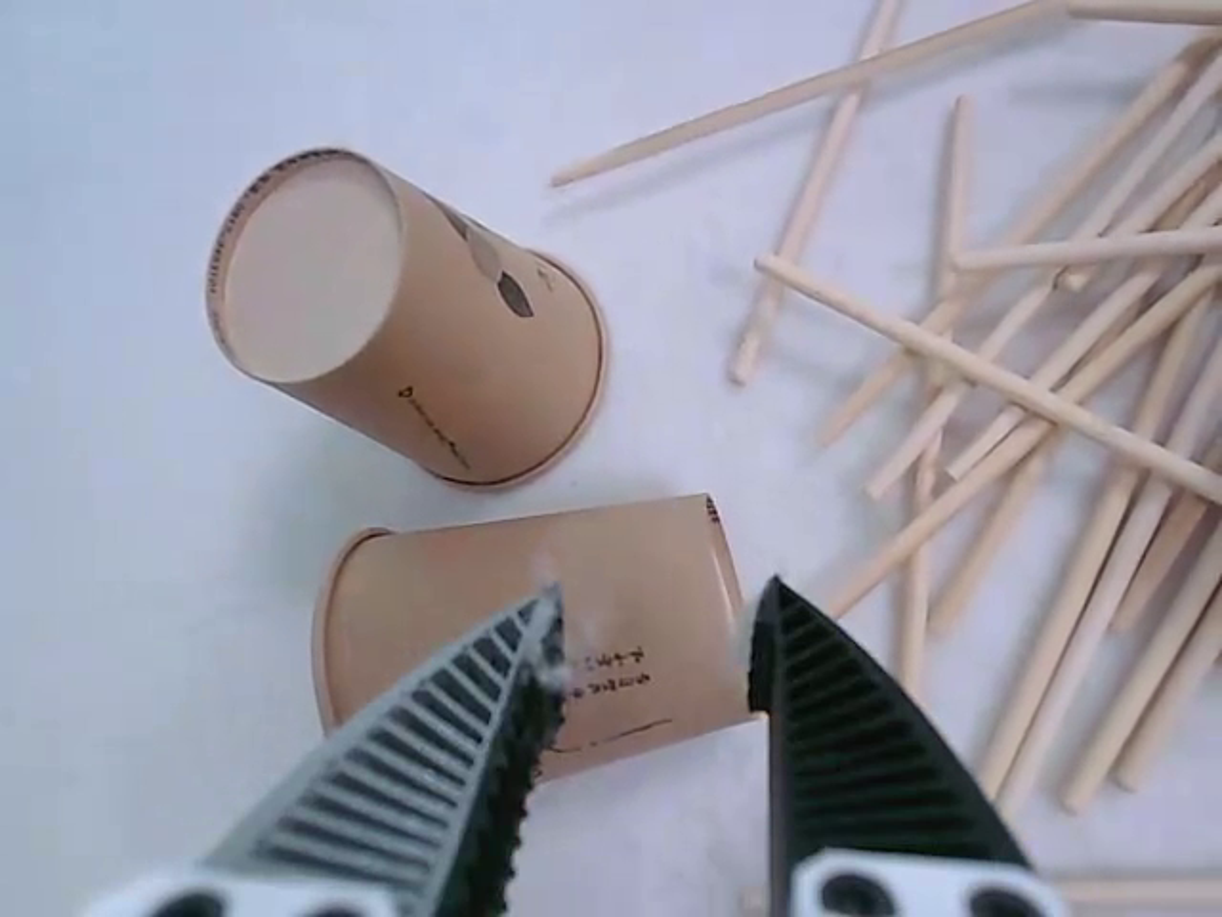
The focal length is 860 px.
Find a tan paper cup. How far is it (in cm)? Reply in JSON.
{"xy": [363, 297], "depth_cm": 16.1}
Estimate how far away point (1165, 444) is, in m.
0.195
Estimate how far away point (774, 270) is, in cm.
21.8
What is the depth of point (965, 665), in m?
0.200
